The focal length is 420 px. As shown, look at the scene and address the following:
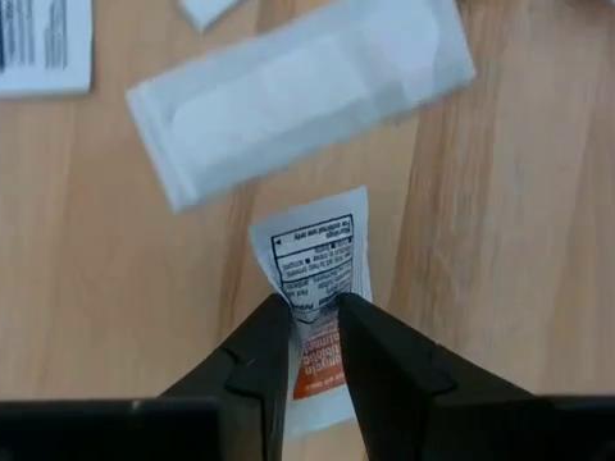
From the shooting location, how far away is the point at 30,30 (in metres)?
0.106

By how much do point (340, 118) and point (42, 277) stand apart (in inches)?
3.71

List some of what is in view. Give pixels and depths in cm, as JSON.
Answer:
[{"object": "small white packet", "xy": [313, 274], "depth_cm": 10.6}, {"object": "long plain white strip", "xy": [294, 95], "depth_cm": 11.2}]

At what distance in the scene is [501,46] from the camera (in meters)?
0.116

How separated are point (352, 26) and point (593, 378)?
0.392 ft

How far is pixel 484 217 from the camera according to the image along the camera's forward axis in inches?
4.68

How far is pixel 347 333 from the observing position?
9.6cm

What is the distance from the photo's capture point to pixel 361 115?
0.114 meters

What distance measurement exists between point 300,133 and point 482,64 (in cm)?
5.2

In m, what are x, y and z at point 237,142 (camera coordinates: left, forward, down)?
(0.019, 0.112, -0.024)

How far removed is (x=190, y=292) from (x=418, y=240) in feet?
0.214

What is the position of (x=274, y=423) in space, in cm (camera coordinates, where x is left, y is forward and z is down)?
(0.6, 7.0, 3.3)

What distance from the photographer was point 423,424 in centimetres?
6.2

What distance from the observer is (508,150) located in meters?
0.118

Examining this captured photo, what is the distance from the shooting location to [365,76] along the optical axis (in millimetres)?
113
